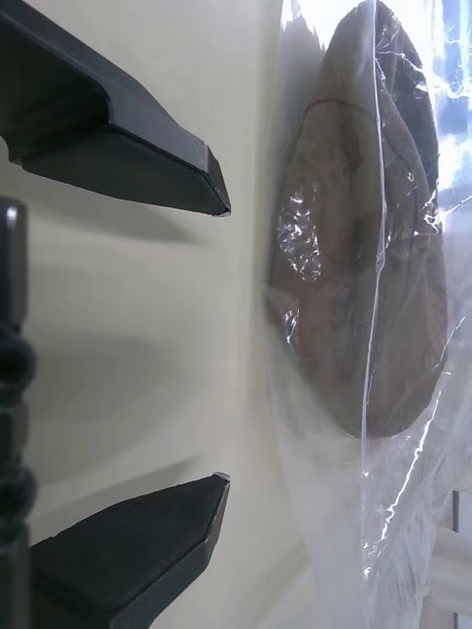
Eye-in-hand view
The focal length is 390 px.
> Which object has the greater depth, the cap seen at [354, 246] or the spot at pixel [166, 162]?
the cap seen at [354, 246]
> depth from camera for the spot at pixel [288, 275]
about 13.8 cm
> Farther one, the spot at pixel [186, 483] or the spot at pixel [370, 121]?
the spot at pixel [370, 121]
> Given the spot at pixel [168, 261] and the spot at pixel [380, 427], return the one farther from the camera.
the spot at pixel [380, 427]
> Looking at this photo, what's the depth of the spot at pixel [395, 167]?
about 13.1 cm
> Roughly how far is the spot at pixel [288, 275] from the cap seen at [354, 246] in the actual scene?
about 2.4 cm
